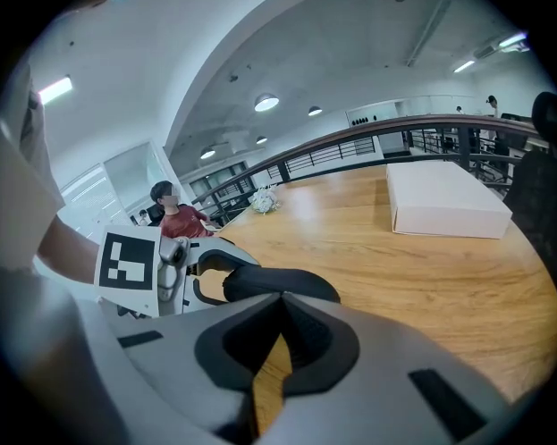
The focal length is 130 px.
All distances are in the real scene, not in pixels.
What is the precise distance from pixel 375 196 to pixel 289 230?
27.9 cm

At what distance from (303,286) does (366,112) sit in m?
6.560

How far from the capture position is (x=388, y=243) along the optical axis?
198 millimetres

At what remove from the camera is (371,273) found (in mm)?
169

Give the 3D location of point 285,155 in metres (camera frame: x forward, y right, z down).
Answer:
(0.959, 0.052, -0.503)

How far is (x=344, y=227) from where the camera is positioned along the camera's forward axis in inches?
11.34

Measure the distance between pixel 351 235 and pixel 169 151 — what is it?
3.288m

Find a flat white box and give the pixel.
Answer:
(445,199)

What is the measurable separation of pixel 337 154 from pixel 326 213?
20.142 feet

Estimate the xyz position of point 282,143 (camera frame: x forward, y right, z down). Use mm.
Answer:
(5708, 194, -3641)

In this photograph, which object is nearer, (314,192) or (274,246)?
(274,246)

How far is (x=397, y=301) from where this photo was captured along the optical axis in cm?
11.9

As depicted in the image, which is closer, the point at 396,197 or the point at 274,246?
the point at 396,197

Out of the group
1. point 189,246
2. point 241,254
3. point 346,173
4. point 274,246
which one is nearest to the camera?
point 189,246

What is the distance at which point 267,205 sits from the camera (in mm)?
547

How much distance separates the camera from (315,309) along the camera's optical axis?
72 millimetres

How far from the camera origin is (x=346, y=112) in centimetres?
405.3

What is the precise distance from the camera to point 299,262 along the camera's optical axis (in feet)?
0.828
